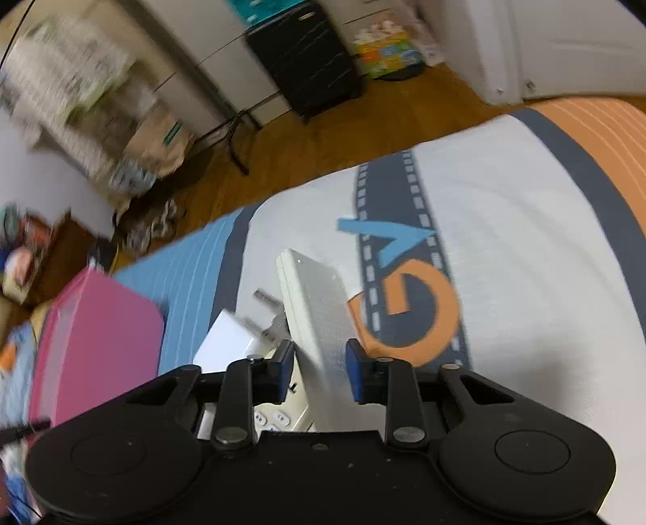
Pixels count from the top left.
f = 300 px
For this image, determine the depth of the white charger at column 230, row 343. Use mm. Format: JSON

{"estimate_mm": 206}

Quick one: depth of the surface at column 185, row 78, in mm? Format: JSON

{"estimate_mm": 1228}

I'd like the distance from the camera to the surface at column 341, row 54. Use mm. Format: JSON

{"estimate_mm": 1005}

Please compute the straight-line distance between the surface at column 546, row 137 and the white charger at column 230, row 343. Use mm. Format: JSON

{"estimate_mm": 313}

Quick one: depth of the surface at column 355, row 290, in mm? Format: JSON

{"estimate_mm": 207}

